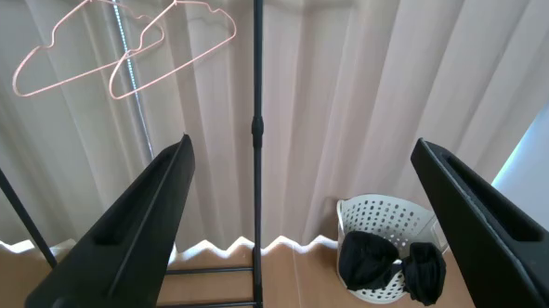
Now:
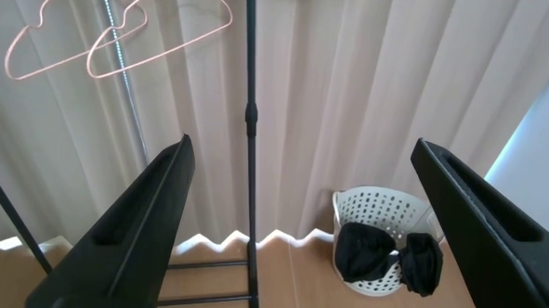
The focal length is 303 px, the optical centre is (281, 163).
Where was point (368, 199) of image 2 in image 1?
[372, 207]
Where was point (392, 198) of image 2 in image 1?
[396, 206]
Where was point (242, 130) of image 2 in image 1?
[249, 141]
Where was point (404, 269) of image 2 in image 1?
[407, 278]
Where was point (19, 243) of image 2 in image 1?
[32, 246]
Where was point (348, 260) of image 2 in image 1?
[352, 268]
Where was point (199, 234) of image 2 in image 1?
[205, 240]
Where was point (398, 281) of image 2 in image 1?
[401, 289]
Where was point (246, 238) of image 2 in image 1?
[251, 244]
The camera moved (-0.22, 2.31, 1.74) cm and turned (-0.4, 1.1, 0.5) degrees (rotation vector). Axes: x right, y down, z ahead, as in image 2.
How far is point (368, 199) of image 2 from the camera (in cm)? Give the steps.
Match in image 1: (372, 207)
Lens distortion: small
Without the rotation = (372, 207) rotated by (0.4, -1.1, -0.5) degrees = (366, 204)
Disparity in y = 204 - 199 = 5 px, too small to triangulate
Depth: about 139.2 cm
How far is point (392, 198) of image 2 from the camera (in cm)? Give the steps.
Match in image 1: (396, 206)
Lens distortion: small
Without the rotation = (396, 206) rotated by (0.4, -1.1, -0.5) degrees = (390, 203)
Disparity in y = 203 - 198 = 5 px, too small to triangulate
Depth: about 136.0 cm
